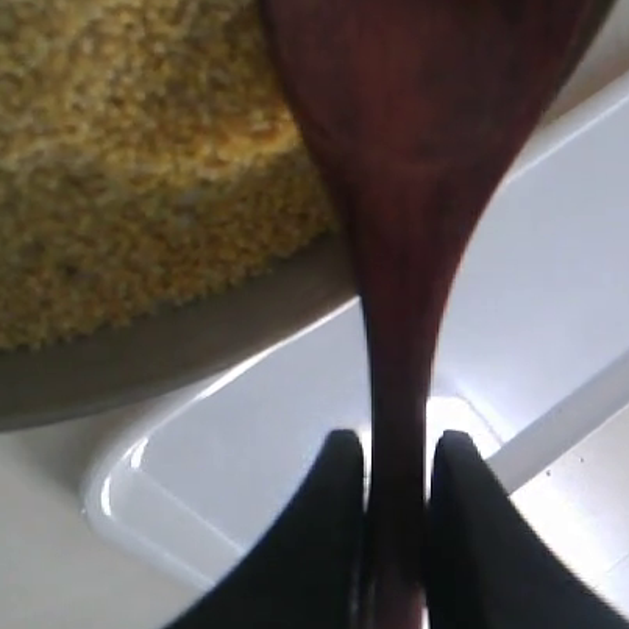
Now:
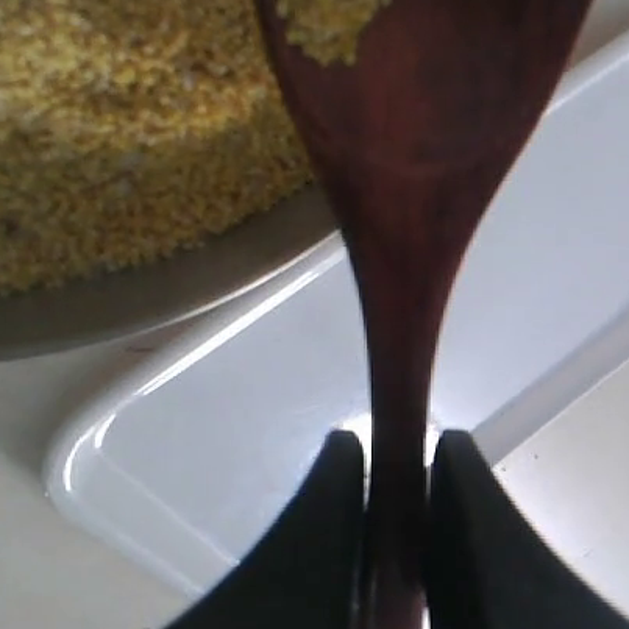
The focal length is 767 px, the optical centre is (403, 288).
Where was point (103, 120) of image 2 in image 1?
[161, 160]
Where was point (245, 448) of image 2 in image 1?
[292, 458]
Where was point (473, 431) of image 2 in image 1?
[522, 434]
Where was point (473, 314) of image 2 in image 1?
[525, 318]
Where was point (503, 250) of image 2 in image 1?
[558, 253]
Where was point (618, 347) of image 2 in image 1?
out of view
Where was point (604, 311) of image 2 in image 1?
out of view
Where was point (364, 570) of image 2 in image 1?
on the gripper
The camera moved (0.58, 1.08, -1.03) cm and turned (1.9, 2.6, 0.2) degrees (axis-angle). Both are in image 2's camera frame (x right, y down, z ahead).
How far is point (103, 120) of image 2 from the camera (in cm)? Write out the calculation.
In image 1: (161, 160)
Lens distortion: small
With the camera's turn undone = (161, 160) rotated by (-1.9, -2.6, -0.2) degrees = (123, 185)
Disparity in y = 185 − 120 = 65 px
Pixels from centre = 185 − 288 = -103 px
Depth = (focal length × move down − pixels from centre × move ahead) / disparity = (767 × 1.08 − (-103) × (-1.03)) / 65 = (828.36 − 106.09) / 65 = 722.27 / 65 = 11.1 cm
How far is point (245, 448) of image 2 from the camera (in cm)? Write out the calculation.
In image 1: (292, 458)
Lens distortion: small
With the camera's turn undone = (292, 458) rotated by (-1.9, -2.6, -0.2) degrees = (256, 487)
Disparity in y = 487 − 448 = 39 px
Pixels from centre = 487 − 288 = 199 px
Depth = (focal length × move down − pixels from centre × move ahead) / disparity = (767 × 1.08 − 199 × (-1.03)) / 39 = (828.36 − (-204.97)) / 39 = 1033.33 / 39 = 26.5 cm
